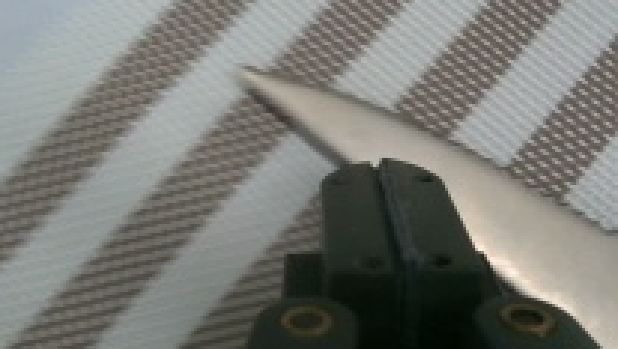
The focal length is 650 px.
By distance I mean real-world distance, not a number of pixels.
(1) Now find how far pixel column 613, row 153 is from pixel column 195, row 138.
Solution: About 78 mm apart.
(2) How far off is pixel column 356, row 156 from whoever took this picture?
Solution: Close to 113 mm.
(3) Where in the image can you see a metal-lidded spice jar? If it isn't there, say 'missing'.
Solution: missing
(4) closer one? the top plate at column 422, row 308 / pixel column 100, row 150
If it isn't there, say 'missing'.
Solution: missing
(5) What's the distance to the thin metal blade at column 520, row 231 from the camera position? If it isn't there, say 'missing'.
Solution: 96 mm.
